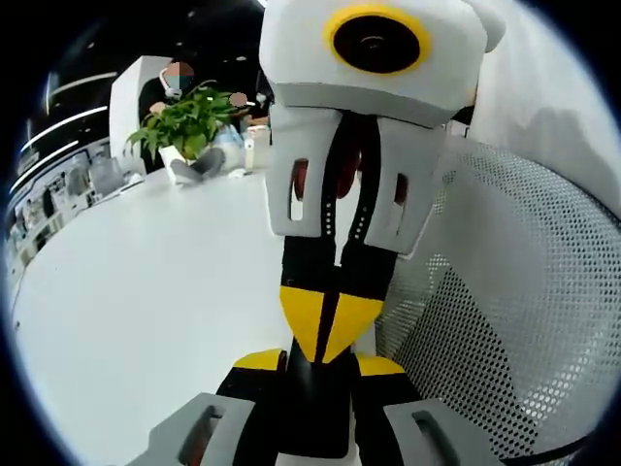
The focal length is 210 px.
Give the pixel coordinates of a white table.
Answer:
(146, 291)

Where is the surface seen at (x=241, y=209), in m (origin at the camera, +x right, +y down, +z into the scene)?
(-0.137, -0.073, 0.326)

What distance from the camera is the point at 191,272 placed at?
18.7cm

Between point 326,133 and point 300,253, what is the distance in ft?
0.173

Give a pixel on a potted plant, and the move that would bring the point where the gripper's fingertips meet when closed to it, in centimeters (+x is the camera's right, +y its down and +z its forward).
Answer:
(189, 121), offset (-39.0, -43.8, 30.0)

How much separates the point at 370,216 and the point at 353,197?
0.324 metres

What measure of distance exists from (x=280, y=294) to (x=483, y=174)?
0.632 ft

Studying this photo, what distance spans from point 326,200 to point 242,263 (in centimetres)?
15.4

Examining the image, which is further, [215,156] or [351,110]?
[215,156]

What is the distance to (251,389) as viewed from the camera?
0.207 ft

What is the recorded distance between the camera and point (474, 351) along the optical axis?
110mm

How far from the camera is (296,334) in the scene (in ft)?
0.314

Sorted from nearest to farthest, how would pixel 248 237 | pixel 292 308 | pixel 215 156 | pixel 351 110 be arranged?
pixel 351 110 → pixel 292 308 → pixel 248 237 → pixel 215 156

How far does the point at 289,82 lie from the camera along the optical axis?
0.054 metres

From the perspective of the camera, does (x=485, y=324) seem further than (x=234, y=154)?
No

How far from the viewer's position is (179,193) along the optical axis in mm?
414

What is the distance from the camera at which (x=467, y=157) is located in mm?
151

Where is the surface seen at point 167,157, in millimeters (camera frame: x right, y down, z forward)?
(-506, -310, 479)

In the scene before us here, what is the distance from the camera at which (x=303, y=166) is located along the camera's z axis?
0.273 feet
